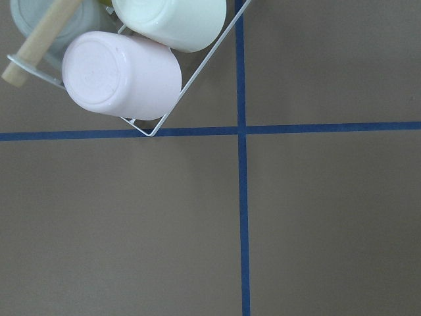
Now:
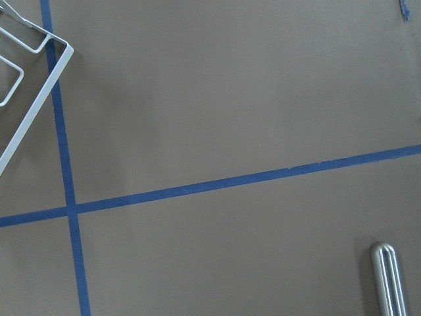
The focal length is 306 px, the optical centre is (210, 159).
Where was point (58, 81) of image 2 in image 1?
[242, 15]
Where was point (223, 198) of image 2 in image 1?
[374, 139]
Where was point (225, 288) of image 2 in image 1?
[364, 215]
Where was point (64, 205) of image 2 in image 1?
[236, 125]
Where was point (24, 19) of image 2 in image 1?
out of view
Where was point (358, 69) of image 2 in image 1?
out of view
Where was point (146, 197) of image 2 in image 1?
[306, 129]
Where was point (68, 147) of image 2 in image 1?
[244, 75]
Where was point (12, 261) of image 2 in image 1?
[188, 165]
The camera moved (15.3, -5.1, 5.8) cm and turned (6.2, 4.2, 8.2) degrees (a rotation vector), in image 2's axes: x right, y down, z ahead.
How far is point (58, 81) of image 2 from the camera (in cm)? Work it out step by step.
In image 1: (242, 15)
Lens distortion: small
Corrected for the turn = (242, 15) rotated by (-6.2, -4.2, -8.2) degrees = (201, 53)
Parallax in x = 201 - 58 = 143 px
Pixels from centre = 201 - 210 = -9 px
Depth = (focal length * move right - pixels from centre * move ahead) / parallax = (306 * 15.3 - (-9) * 5.8) / 143 = (4681.8 - (-52.2)) / 143 = 4734 / 143 = 33.1 cm
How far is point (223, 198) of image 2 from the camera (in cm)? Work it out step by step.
In image 1: (374, 139)
Lens distortion: small
Corrected for the turn = (374, 139) rotated by (-6.2, -4.2, -8.2) degrees = (344, 151)
Parallax in x = 344 - 223 = 121 px
Pixels from centre = 344 - 210 = 134 px
Depth = (focal length * move right - pixels from centre * move ahead) / parallax = (306 * 15.3 - 134 * 5.8) / 121 = (4681.8 - 777.2) / 121 = 3904.6 / 121 = 32.3 cm
